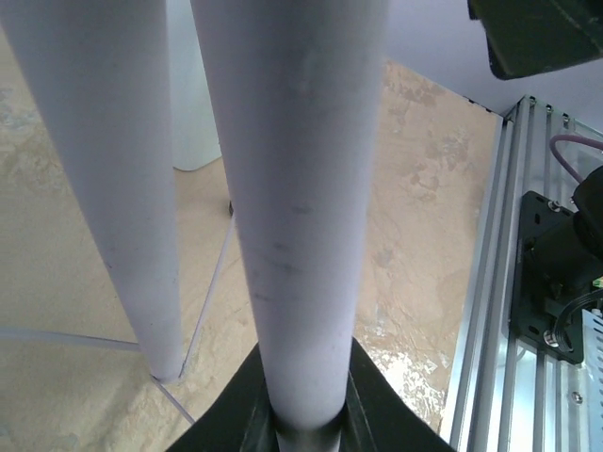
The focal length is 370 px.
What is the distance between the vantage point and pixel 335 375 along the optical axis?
64 mm

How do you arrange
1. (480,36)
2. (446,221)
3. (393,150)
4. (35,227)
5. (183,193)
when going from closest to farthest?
(35,227) → (183,193) → (446,221) → (393,150) → (480,36)

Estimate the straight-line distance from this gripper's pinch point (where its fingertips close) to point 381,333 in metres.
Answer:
0.229

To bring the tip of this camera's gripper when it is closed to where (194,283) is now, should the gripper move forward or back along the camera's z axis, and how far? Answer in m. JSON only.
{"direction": "forward", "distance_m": 0.193}

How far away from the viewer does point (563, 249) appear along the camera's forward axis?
1.149 feet

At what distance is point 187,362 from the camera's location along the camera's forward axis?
0.257 metres

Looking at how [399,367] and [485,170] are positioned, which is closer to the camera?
[399,367]

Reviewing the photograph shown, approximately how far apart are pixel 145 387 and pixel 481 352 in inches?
10.91

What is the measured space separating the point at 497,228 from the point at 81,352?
411mm

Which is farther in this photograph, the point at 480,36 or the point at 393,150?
the point at 480,36

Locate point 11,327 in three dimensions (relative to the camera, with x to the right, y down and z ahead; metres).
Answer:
(-0.193, 0.067, 0.242)

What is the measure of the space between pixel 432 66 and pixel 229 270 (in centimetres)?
48.5

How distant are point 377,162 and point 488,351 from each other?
0.221 m

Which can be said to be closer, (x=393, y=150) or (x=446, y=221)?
(x=446, y=221)

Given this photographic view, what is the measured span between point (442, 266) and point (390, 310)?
81 mm

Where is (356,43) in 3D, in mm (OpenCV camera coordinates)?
(5, -17, 35)

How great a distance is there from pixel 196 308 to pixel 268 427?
227mm

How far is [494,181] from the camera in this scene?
455 millimetres

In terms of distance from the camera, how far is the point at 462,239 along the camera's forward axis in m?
0.388

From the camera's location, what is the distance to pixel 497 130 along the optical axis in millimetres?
520

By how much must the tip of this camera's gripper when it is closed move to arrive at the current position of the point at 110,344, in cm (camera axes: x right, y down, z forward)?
(-13.4, 4.7, 15.6)

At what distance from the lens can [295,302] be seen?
0.051 metres

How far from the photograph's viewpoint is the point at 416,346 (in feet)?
1.020

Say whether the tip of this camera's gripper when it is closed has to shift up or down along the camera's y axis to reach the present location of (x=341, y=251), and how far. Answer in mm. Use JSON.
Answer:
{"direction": "up", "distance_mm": 31}

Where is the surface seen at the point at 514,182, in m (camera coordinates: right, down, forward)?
(0.266, -0.056, 0.459)

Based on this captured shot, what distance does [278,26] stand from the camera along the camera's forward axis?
3.3 centimetres

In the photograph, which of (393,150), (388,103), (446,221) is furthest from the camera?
(388,103)
